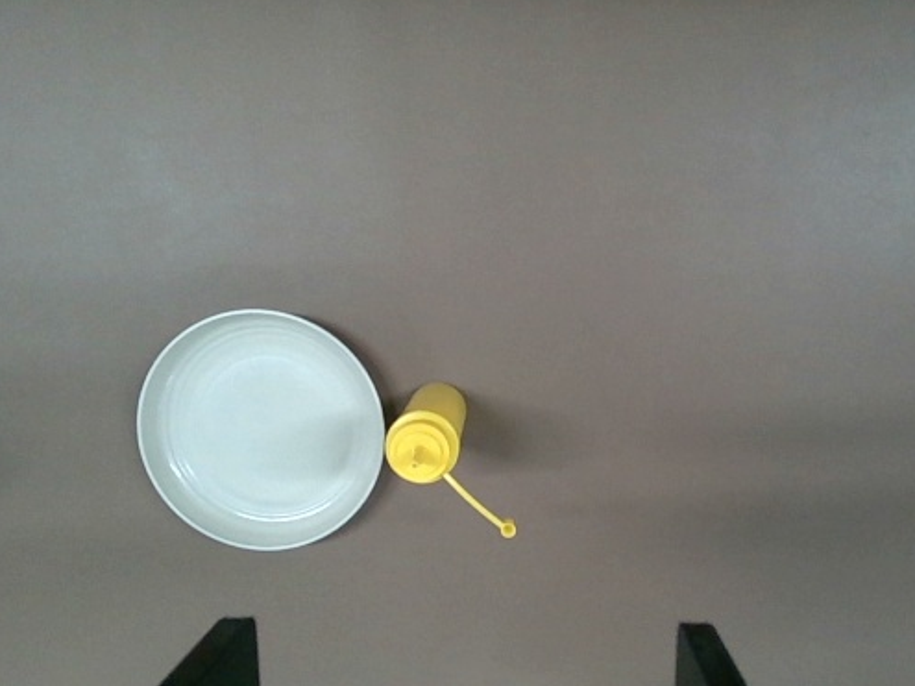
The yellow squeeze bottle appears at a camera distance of 0.448 m.
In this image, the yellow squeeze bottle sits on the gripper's left.
